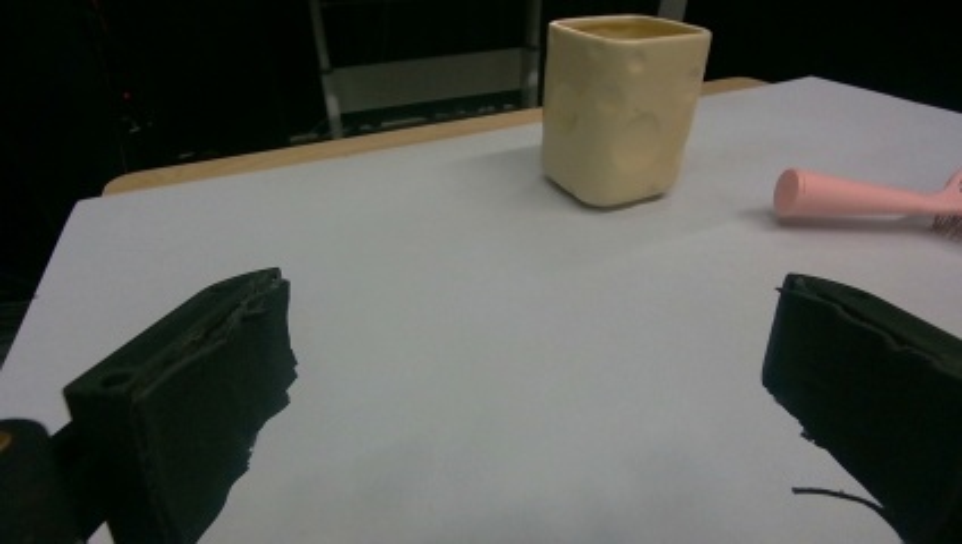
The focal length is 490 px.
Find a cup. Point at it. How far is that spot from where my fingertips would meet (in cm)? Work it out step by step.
Where the fingertips would meet: at (522, 305), depth ≈ 11.4 cm
Cup: at (622, 107), depth ≈ 29.8 cm
Forward = object depth - fingertip depth = 29.8 - 11.4 = 18.4 cm
Right of the fingertips ≈ 7.6 cm
Down from the fingertips ≈ -10.8 cm
Total distance = √(forward² + right² + down²) = √(18.4² + 7.6² + (-10.8)²) = 22.6 cm
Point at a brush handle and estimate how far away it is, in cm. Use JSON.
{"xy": [863, 198], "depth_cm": 30.6}
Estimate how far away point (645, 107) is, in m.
0.302
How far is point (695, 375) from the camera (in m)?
0.221
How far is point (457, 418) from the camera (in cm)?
20.3
